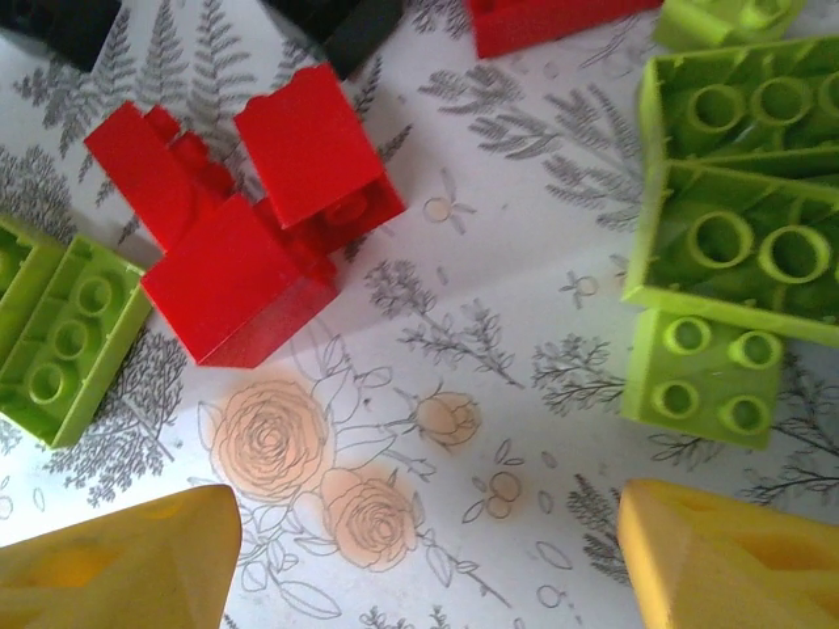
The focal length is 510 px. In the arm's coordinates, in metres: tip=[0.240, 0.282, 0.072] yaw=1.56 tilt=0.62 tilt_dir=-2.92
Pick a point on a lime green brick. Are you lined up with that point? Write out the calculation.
Lime green brick: at (71, 347)
Going straight down, the gripper lands at: (461, 466)
Error right in the picture ≈ -0.128 m
Error up in the picture ≈ 0.039 m
Picture right, in the arm's axes = (cos(yaw), sin(yaw)) = (cos(1.56), sin(1.56)) = (0.011, 1.000)
Picture up, in the arm's axes = (-sin(yaw), cos(yaw)) = (-1.000, 0.011)
Move = error right × picture right + error up × picture up = -0.128 × (0.011, 1.000) + 0.039 × (-1.000, 0.011) = (-0.040, -0.128) m
New position = tip + move = (0.240, 0.282) + (-0.040, -0.128) = (0.200, 0.154) m
Length of the move = √((-0.040)² + (-0.128)²) = 0.134 m
Lined up (within 0.02 m)? 0.134 ≥ 0.02, so no
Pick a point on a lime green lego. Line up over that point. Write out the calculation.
Lime green lego: at (703, 379)
Going straight down, the gripper lands at: (461, 466)
Error right in the picture ≈ 0.063 m
Error up in the picture ≈ 0.024 m
Picture right, in the arm's axes = (cos(yaw), sin(yaw)) = (cos(1.56), sin(1.56)) = (0.011, 1.000)
Picture up, in the arm's axes = (-sin(yaw), cos(yaw)) = (-1.000, 0.011)
Move = error right × picture right + error up × picture up = 0.063 × (0.011, 1.000) + 0.024 × (-1.000, 0.011) = (-0.023, 0.063) m
New position = tip + move = (0.240, 0.282) + (-0.023, 0.063) = (0.217, 0.345) m
Length of the move = √((-0.023)² + 0.063²) = 0.067 m
Lined up to begin with (within 0.02 m)? 0.067 ≥ 0.02, so no
